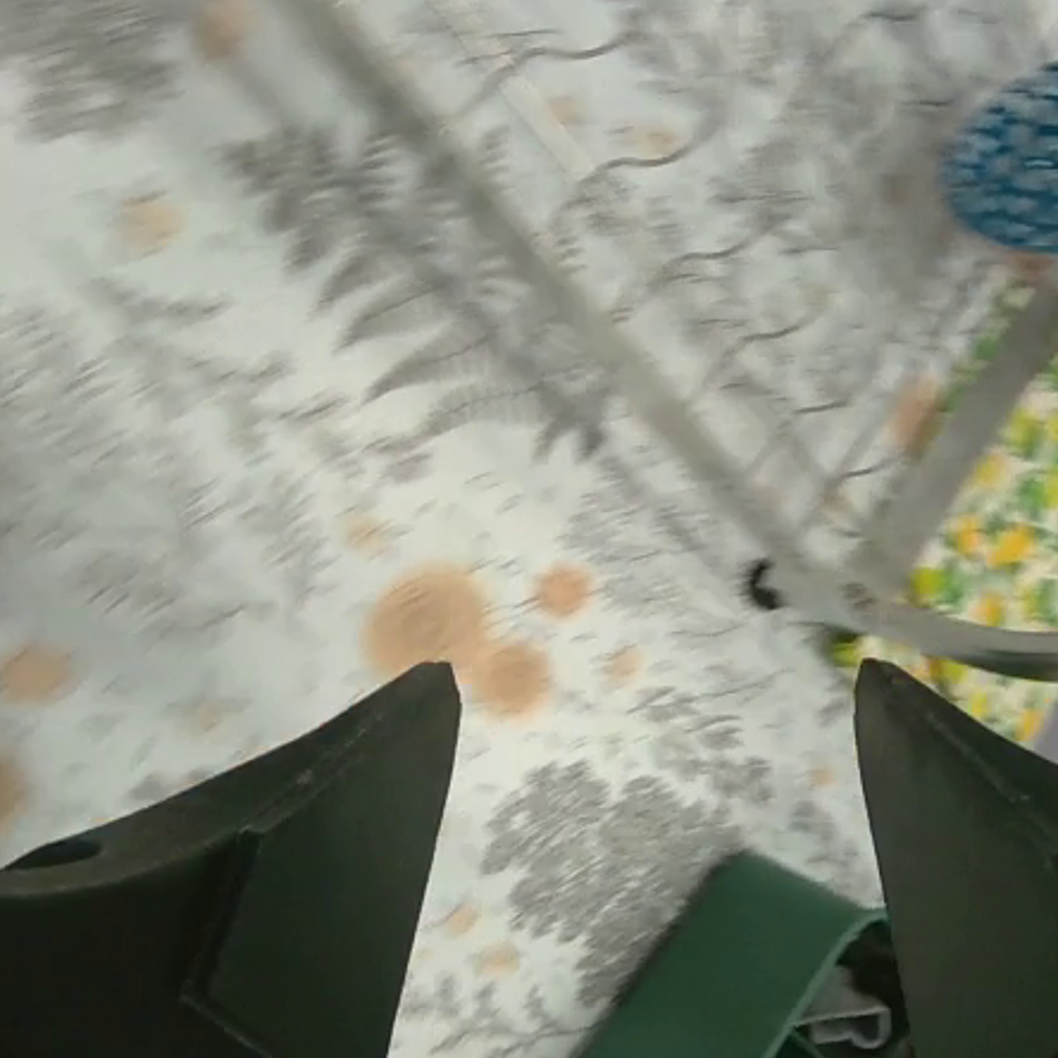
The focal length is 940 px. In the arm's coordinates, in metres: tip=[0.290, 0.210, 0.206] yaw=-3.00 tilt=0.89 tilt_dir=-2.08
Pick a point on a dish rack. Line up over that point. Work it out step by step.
Dish rack: at (770, 503)
Spot straight below the gripper: (303, 524)
Gap right in the image: about 0.200 m
Gap up in the image: about -0.010 m, ignoring height (the point only appears above the landing spot because of the viewpoint)
Image right, in the arm's axes = (cos(yaw), sin(yaw)) = (cos(-3.00), sin(-3.00)) = (-0.990, -0.141)
Image up, in the arm's axes = (-sin(yaw), cos(yaw)) = (0.141, -0.990)
Move = gap right * image right + gap up * image up = 0.200 * (-0.990, -0.141) + (-0.010) * (0.141, -0.990) = (-0.199, -0.018) m
Target = tip + move = (0.290, 0.210) + (-0.199, -0.018) = (0.091, 0.192) m
Length of the move = sqrt((-0.199)^2 + (-0.018)^2) = 0.200 m
Lined up to begin with (within 0.02 m)? 0.200 >= 0.02, so no
